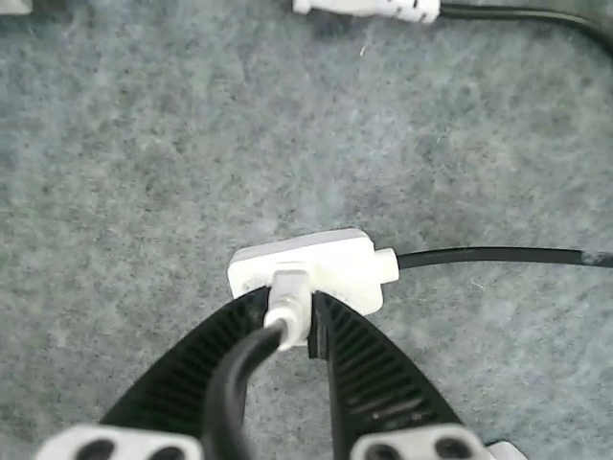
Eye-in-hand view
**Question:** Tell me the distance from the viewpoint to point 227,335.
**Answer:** approx. 10.6 cm

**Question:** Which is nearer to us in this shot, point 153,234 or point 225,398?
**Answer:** point 225,398

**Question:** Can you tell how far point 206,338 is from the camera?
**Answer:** approx. 10.3 cm

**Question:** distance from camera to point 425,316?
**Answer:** approx. 17.2 cm

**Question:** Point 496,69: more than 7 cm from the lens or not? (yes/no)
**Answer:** yes

